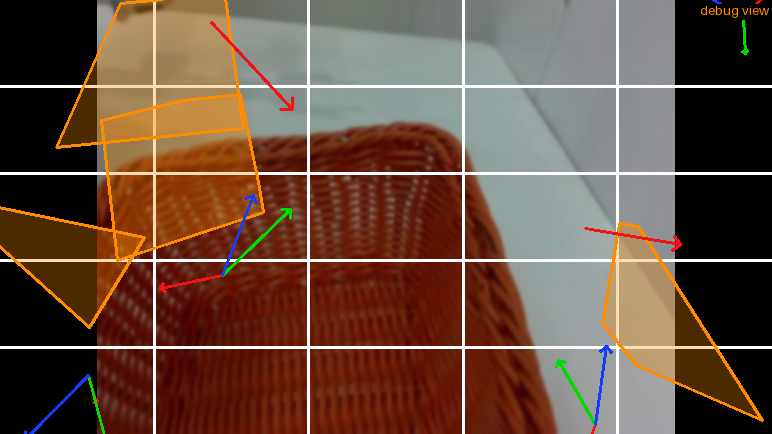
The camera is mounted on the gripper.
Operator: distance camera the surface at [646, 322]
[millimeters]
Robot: Estimated at 412 millimeters.
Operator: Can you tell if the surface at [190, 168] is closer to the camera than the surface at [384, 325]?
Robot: Yep
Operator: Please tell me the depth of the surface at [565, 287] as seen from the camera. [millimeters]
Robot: The surface at [565, 287] sits about 432 millimeters away.
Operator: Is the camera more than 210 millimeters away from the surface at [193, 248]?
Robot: Yep
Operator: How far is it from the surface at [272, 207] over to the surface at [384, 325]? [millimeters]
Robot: It's about 106 millimeters.
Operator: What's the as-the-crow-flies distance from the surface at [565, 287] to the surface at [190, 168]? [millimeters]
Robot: I'd say 290 millimeters.
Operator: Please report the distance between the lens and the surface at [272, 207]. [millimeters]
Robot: The camera is 336 millimeters from the surface at [272, 207].
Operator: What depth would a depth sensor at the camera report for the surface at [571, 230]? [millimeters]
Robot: It's about 492 millimeters away.
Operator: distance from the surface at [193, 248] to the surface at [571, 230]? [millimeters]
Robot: Roughly 323 millimeters.
